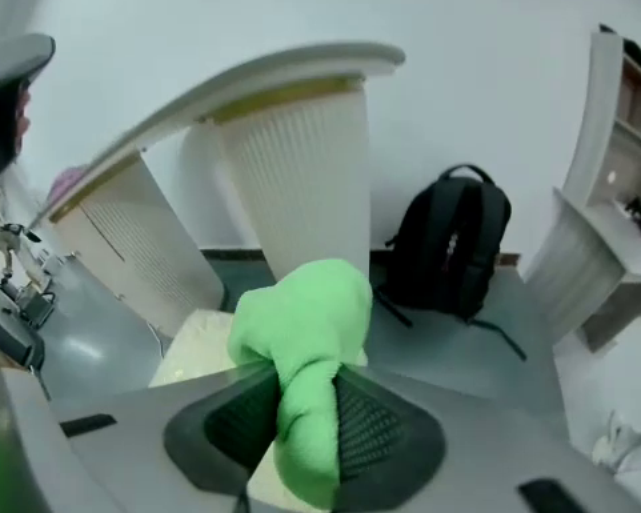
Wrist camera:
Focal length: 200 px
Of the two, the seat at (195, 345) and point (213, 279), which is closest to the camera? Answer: The seat at (195, 345) is the nearer one.
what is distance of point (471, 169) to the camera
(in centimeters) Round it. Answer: About 50 cm.
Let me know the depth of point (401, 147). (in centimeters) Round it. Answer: That's 58 cm.
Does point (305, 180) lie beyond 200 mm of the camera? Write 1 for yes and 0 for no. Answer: 1
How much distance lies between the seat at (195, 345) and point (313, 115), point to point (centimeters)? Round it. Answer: The distance is about 40 cm.
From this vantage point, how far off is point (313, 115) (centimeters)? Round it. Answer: Somewhere near 24 cm.
